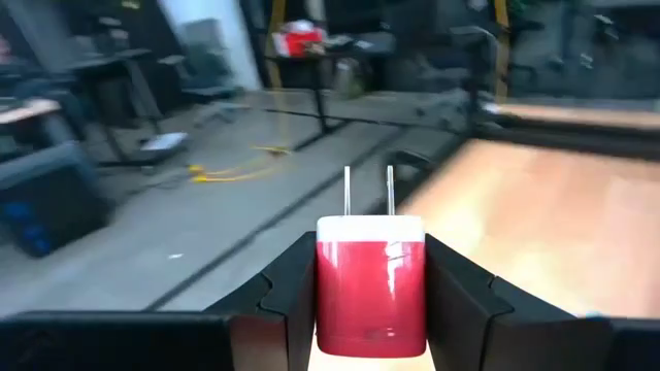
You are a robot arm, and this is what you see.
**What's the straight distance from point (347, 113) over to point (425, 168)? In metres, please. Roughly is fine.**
3.1

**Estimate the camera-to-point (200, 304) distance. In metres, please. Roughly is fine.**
1.5

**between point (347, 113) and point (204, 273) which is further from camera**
point (347, 113)

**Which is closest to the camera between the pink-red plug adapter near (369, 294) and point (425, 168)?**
pink-red plug adapter near (369, 294)

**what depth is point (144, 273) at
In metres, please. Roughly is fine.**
1.8

